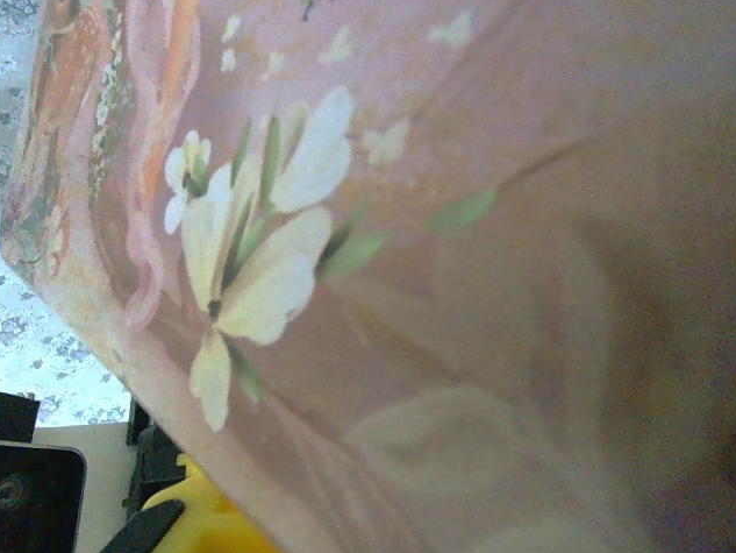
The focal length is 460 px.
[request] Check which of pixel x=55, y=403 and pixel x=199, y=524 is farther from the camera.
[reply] Pixel x=55, y=403
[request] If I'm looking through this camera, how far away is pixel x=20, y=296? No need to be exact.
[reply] About 55cm
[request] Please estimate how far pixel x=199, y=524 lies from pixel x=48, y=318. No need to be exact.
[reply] About 65cm
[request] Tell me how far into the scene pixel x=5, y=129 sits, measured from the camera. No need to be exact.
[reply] About 51cm
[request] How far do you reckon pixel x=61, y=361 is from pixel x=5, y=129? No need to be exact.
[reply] About 29cm
